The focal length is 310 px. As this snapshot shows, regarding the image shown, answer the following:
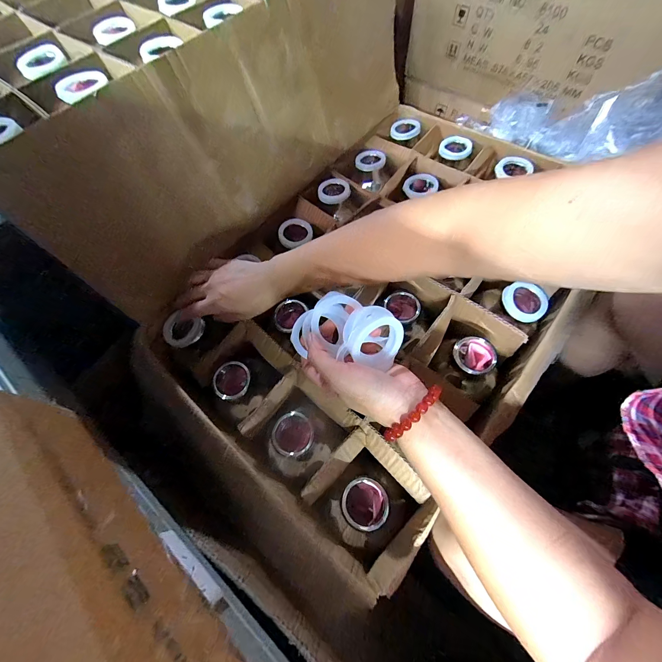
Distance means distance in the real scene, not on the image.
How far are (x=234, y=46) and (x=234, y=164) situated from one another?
5.37 inches

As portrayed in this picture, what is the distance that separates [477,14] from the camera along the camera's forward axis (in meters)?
0.550

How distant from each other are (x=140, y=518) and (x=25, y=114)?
1.596 ft

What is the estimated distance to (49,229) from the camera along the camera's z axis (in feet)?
1.192

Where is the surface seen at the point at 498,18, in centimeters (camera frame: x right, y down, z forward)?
(28.3, -53.0, 53.3)

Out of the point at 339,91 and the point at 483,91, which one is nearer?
the point at 339,91

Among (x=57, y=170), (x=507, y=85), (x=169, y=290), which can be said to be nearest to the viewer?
(x=57, y=170)

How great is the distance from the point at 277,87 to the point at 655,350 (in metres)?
0.647

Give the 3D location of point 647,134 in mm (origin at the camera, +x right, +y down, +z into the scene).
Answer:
(482, -300, 479)

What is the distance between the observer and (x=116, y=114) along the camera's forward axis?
1.163 ft

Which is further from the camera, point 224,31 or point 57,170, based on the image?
point 224,31

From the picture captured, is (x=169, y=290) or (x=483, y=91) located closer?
(x=169, y=290)

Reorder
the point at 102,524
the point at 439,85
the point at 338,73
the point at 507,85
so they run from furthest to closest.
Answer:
the point at 439,85, the point at 507,85, the point at 338,73, the point at 102,524

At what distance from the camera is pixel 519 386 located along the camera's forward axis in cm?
37.2

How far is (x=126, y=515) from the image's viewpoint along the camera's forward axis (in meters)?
0.195

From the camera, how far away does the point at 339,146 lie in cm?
62.3

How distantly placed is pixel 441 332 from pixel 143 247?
42.5 centimetres

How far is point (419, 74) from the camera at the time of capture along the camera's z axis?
2.265ft

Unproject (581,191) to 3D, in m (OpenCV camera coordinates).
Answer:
(0.165, -0.092, 0.207)

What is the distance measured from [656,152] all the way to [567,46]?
49.7 centimetres

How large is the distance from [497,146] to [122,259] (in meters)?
0.659

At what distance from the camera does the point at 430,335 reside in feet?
1.393

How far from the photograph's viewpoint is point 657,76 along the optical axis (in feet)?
1.488
